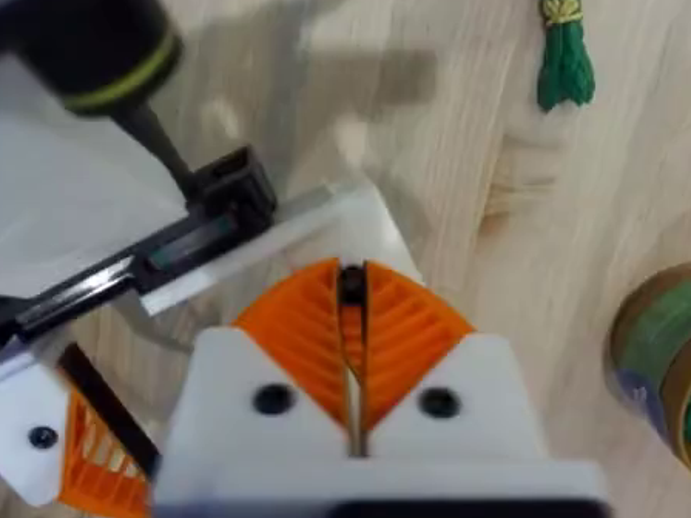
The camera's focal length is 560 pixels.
Depth estimate for the spot at pixel <184, 131>, please. (Unit: mm)
~355 mm.
Depth estimate for the spot at pixel <301, 76>, please. (Unit: mm)
~353 mm.
Depth estimate for the spot at pixel <677, 318>, please. (Unit: mm)
~373 mm.
Depth estimate for the spot at pixel <403, 23>, please. (Unit: mm)
~351 mm.
